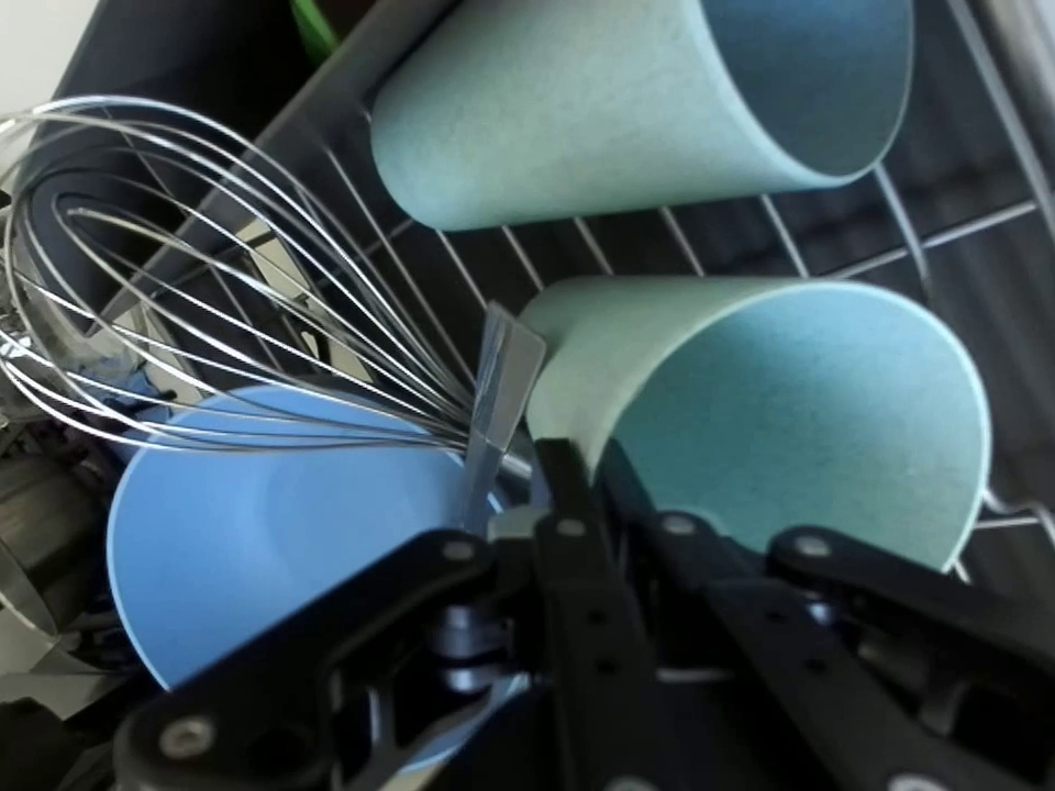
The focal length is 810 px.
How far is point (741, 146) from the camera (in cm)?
15.9
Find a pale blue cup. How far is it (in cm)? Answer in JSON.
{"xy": [567, 108], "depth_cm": 17.8}
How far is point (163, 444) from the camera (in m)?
0.30
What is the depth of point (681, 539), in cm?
12.4
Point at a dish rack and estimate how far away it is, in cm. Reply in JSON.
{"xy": [953, 226], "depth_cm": 22.2}
